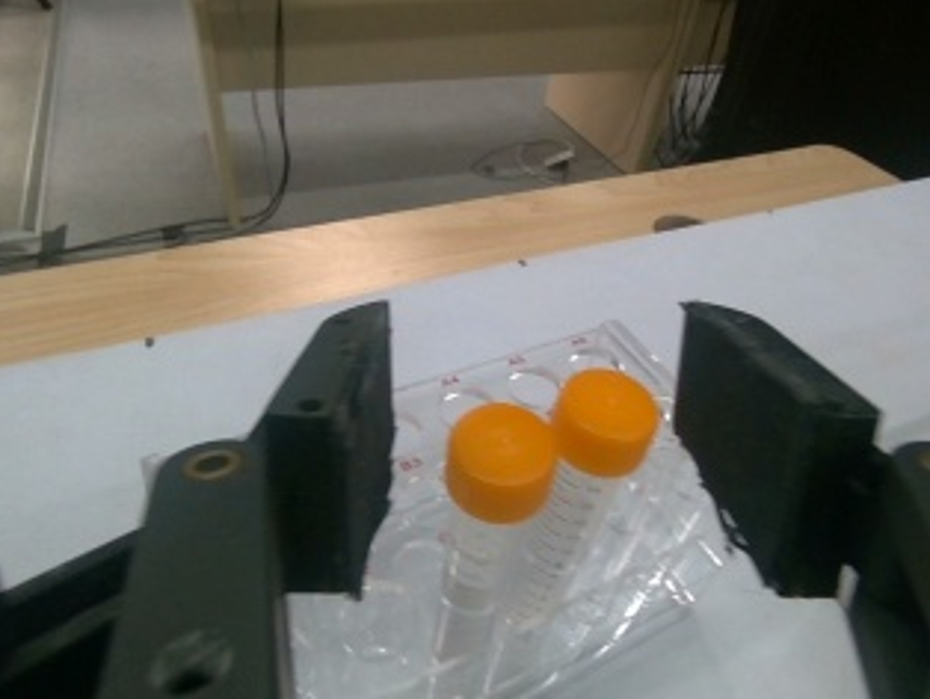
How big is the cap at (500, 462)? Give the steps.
Physical span ≈ 2.2 cm
Opposite edges: (495, 522), (506, 405)
Span in pixels = √((506 − 495)² + (522 − 405)²) = 118 px
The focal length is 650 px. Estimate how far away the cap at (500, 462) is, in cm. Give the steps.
Depth = focal length × physical span / span in pixels = 650 × 2.2 / 118 = 12.1 cm
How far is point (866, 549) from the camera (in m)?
0.07
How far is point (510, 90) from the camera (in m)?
2.43
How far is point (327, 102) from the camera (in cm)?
219.8
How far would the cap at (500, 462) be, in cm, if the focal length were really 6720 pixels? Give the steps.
Depth = focal length × physical span / span in pixels = 6720 × 2.2 / 118 = 125.3 cm
